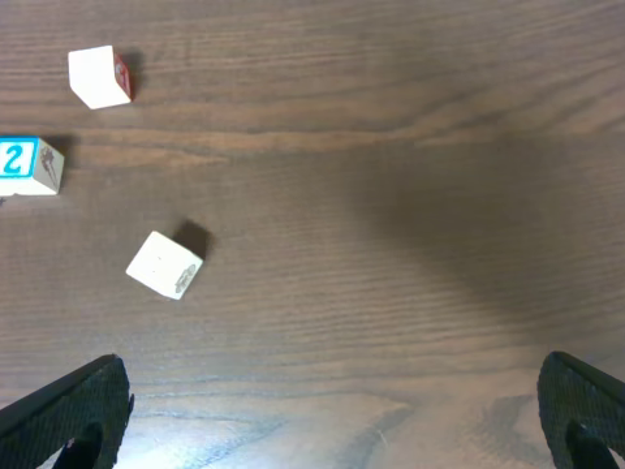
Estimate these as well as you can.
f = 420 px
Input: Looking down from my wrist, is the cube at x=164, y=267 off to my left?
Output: Yep
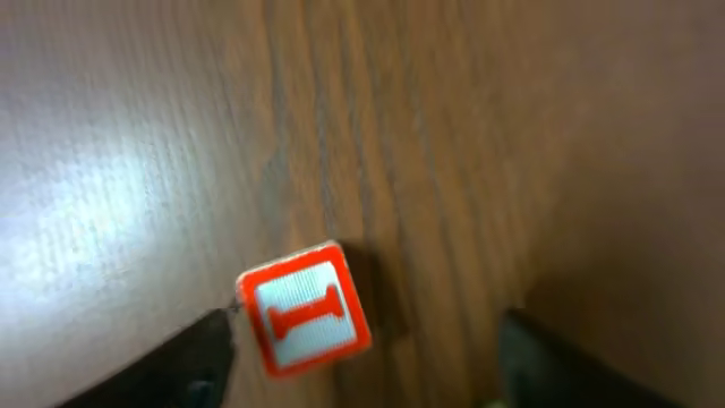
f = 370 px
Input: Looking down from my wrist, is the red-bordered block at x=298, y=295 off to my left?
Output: Yep
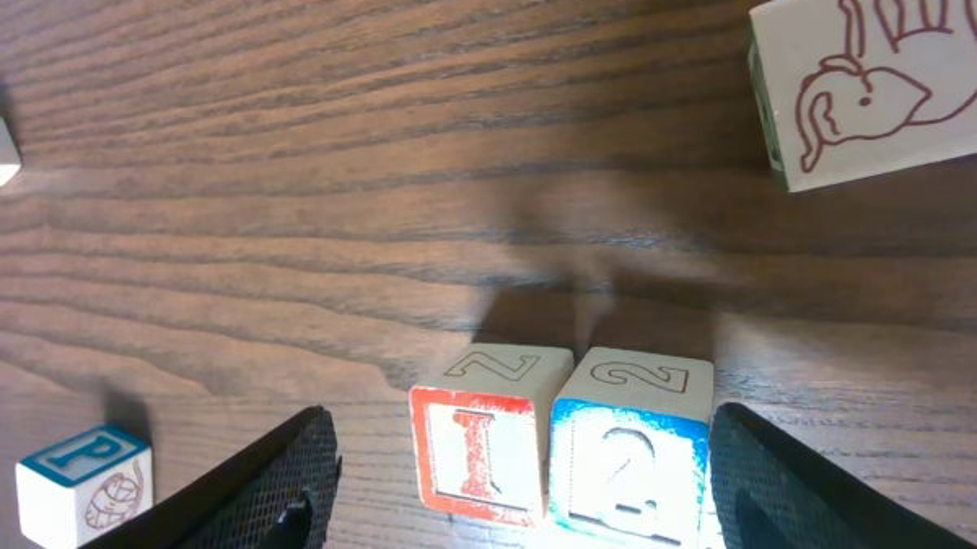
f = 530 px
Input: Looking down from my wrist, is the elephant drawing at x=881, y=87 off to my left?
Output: Nope
